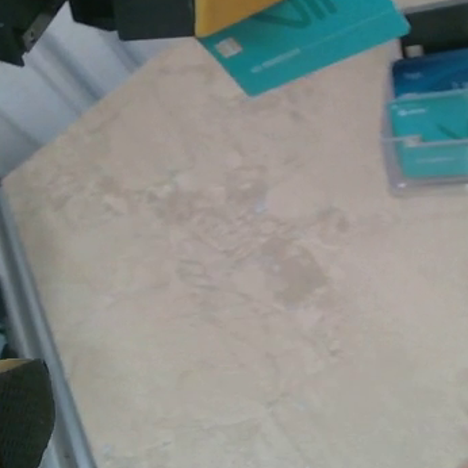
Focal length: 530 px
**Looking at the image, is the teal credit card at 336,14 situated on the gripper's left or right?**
Right

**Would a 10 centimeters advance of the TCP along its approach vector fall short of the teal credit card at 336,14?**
Yes

